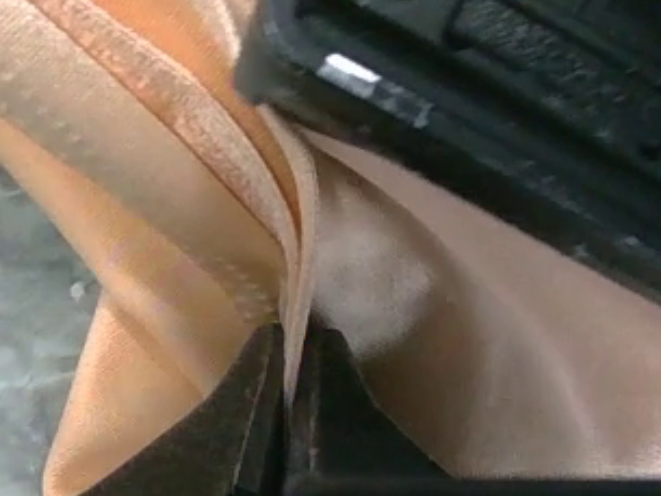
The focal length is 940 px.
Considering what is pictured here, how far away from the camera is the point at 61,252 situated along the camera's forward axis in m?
0.15

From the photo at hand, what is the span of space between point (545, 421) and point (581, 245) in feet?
0.33

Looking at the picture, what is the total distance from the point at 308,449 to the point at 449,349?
0.255ft

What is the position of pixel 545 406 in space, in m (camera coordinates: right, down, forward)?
(0.040, 0.029, 0.174)

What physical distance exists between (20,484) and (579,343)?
0.10 m

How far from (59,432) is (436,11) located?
0.327 ft

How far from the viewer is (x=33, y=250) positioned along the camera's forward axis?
0.14 metres

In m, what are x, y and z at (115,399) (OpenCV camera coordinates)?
(-0.033, 0.023, 0.145)

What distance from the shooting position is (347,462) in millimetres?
90

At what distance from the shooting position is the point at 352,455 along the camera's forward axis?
0.09m

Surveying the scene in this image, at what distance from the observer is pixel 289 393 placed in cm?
11.8

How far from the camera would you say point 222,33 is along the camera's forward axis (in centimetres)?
14.7

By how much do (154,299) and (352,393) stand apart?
43 mm

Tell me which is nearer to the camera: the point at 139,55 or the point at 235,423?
the point at 235,423

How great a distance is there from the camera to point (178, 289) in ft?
0.47

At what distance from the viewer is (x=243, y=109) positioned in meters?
0.15

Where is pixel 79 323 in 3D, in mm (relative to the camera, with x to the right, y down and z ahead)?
(-39, 12, 147)

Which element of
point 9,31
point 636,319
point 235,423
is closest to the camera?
point 235,423

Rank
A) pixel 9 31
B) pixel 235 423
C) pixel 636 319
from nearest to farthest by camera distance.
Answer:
pixel 235 423
pixel 9 31
pixel 636 319

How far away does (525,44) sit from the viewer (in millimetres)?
74

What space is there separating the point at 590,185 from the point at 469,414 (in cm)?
9.9
